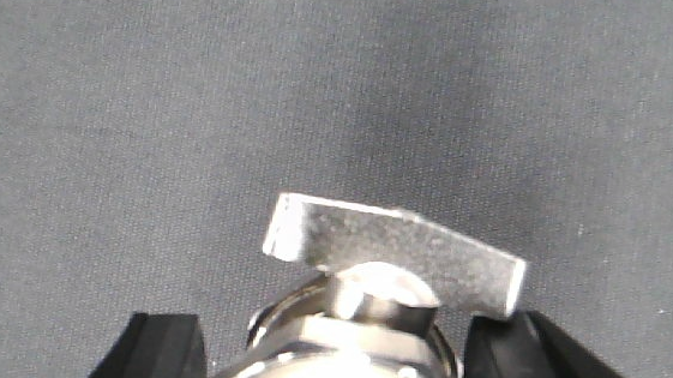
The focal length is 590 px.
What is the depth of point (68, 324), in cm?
28.7
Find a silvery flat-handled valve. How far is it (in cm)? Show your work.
Pixel: (338, 238)
Opposite edges: (272, 214), (515, 303)
Apparent span = sqrt((515 - 272)^2 + (303 - 214)^2) = 259 px
Real span ≈ 4.5 cm
Distance = focal length * real span / apparent span = 590 * 4.5 / 259 = 10.3 cm
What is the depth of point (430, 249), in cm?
9.9
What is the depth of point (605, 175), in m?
0.28
